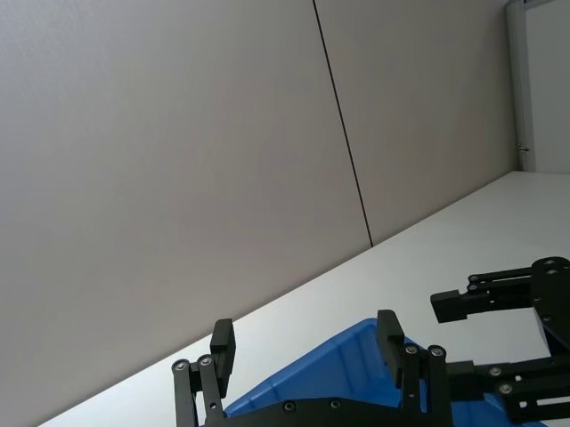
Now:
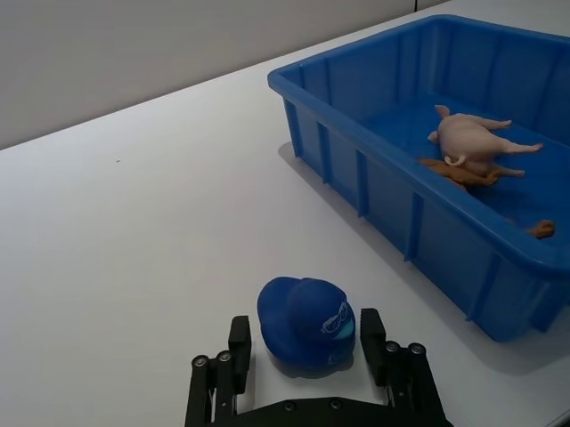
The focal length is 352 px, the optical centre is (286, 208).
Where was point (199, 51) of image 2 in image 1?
[181, 326]
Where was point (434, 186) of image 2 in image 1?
out of view
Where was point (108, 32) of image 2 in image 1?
[100, 332]
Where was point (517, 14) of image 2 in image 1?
[455, 252]
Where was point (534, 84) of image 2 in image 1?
[458, 409]
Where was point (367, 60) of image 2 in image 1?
[311, 380]
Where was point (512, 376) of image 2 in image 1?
out of view
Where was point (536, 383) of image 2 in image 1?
out of view
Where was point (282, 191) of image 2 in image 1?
out of view
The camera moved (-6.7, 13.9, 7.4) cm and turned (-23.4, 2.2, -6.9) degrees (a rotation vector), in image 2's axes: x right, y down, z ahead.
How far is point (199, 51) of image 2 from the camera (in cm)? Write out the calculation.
Same point in image 1: (181, 326)
Lens distortion: small
Without the rotation = (181, 326) rotated by (23.4, -2.2, 6.9) degrees = (166, 165)
Shift in y = 165 - 51 = 114 px
Pixels from centre = 165 - 208 = -43 px
Depth = (focal length · move down - pixels from centre · move ahead) / shift = (352 · 13.9 - (-43) · 7.4) / 114 = (4892.8 - (-318.2)) / 114 = 5211 / 114 = 45.7 cm
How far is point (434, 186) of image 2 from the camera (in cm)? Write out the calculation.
Same point in image 1: out of view, so can't triangulate
Depth ≈ 14.8 cm
